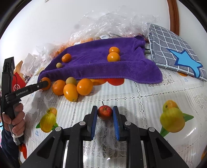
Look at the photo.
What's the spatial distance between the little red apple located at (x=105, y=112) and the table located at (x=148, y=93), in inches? 3.7
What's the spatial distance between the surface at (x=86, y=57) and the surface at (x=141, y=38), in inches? 9.4
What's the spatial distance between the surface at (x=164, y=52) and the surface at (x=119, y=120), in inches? 10.0
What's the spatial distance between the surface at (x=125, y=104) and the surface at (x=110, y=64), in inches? 3.3
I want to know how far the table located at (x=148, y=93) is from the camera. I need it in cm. 13.6
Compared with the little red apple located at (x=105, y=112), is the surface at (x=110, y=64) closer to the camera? no
